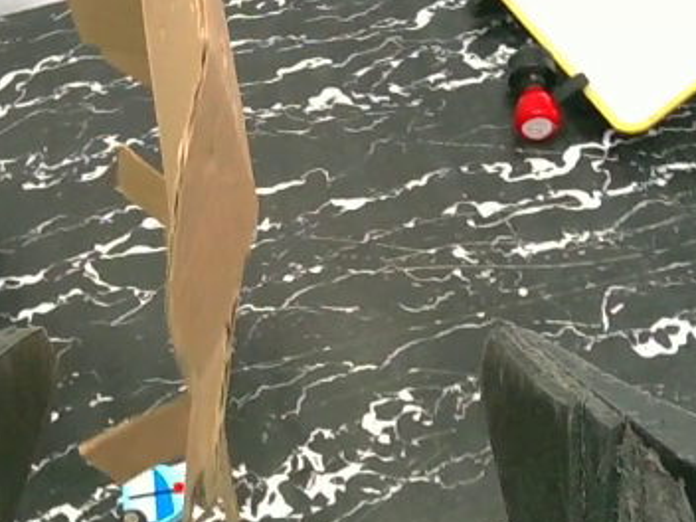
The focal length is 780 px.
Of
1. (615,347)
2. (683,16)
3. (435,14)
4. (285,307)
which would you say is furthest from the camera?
(435,14)

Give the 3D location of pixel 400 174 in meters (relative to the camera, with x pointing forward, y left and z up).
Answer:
(0.645, -0.042, 0.071)

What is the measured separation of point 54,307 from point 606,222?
430 millimetres

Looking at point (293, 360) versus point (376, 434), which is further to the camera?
point (293, 360)

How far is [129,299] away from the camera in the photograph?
596mm

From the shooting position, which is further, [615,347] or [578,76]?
[578,76]

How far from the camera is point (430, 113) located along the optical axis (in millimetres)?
683

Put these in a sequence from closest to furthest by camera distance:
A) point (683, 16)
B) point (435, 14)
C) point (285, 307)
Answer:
point (285, 307), point (683, 16), point (435, 14)

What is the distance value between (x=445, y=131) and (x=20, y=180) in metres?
0.38

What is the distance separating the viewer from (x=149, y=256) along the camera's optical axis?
0.62m

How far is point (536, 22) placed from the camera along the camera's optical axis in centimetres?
69.3

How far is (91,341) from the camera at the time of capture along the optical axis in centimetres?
57.7

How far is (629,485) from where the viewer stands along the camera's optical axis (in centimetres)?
9.6

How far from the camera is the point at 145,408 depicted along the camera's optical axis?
1.771 feet

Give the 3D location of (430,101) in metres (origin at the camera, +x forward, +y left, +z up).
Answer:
(0.692, -0.072, 0.141)

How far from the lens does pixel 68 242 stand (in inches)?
25.01

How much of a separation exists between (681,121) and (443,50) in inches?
8.51

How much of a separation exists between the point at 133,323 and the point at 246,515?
0.18 metres

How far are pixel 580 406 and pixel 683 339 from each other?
47.1 centimetres

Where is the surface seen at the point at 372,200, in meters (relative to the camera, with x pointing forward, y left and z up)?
(0.632, -0.019, 0.049)

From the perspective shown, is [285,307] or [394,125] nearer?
[285,307]

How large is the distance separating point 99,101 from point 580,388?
0.70m

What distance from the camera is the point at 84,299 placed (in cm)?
60.0
